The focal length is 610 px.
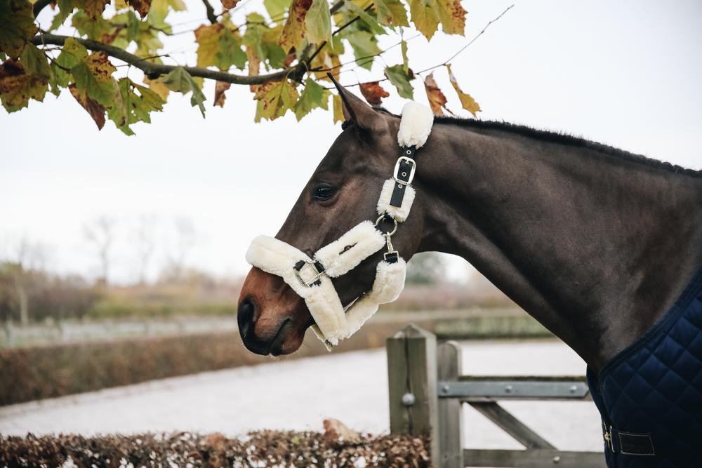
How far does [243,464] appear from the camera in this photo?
3209 mm

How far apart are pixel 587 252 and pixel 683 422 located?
53 cm

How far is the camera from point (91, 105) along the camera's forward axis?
2.49m

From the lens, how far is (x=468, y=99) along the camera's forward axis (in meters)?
2.57

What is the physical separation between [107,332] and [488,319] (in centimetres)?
1758

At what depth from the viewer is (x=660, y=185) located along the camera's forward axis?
188 centimetres

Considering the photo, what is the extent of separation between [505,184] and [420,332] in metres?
1.49

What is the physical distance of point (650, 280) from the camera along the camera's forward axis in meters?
1.80

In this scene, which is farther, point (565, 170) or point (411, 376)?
point (411, 376)

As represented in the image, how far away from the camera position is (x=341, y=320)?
6.48 ft

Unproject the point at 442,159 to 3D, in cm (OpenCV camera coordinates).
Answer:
(29, -24, 196)

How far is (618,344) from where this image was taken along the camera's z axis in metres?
1.79

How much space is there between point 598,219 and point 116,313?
20883mm

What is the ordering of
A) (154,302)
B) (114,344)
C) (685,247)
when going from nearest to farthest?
(685,247)
(114,344)
(154,302)

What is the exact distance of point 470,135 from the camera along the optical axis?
6.54ft

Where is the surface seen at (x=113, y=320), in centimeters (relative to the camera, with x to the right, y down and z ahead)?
(-778, 283, 1998)

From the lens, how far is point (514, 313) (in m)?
31.7

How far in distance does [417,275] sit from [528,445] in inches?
1789

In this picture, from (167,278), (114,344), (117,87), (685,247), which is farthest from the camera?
(167,278)

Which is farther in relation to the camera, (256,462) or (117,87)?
(256,462)

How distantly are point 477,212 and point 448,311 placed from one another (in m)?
33.4

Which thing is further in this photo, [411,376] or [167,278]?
[167,278]

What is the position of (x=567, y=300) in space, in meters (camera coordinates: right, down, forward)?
(0.67, 0.20, 1.88)
